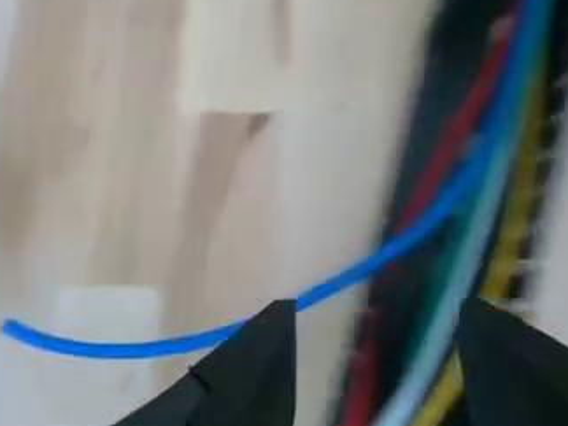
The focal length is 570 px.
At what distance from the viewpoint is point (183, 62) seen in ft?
0.801

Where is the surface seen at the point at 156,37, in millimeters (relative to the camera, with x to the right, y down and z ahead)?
(-52, -73, 247)

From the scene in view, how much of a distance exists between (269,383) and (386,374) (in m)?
0.151

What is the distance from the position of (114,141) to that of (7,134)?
46 millimetres

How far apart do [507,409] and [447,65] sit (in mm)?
171

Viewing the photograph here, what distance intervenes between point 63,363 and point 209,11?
155 millimetres

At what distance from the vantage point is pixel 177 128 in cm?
24.0

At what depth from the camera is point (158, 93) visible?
24.3cm

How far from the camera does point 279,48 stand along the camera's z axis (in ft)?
0.783

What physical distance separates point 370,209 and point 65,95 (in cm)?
13.6

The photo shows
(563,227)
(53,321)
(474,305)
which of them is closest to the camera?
(474,305)

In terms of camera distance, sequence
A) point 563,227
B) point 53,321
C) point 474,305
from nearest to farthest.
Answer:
1. point 474,305
2. point 563,227
3. point 53,321

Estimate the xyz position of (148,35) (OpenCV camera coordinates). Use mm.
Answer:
(-56, -74, 248)

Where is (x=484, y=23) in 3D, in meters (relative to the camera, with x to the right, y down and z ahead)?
(0.082, -0.077, 0.227)

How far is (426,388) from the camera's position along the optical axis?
209 mm

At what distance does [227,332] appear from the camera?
8.83 inches

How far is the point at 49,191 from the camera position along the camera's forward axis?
0.244m

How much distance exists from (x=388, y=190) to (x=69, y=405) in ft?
0.495

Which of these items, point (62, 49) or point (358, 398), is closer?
point (358, 398)

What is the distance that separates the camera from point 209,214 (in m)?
0.232

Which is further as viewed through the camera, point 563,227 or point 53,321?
point 53,321

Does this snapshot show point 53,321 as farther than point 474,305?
Yes

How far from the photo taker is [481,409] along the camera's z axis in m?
0.095
